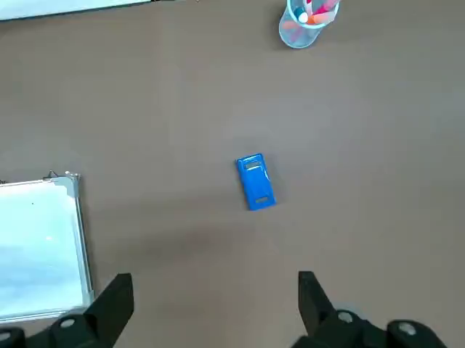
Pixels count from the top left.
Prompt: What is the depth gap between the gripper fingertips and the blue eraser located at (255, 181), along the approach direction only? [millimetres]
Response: 405 millimetres

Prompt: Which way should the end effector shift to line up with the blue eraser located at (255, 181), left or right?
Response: right

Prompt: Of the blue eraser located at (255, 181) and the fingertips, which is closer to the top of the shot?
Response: the blue eraser located at (255, 181)

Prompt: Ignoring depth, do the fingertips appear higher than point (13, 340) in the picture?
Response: yes

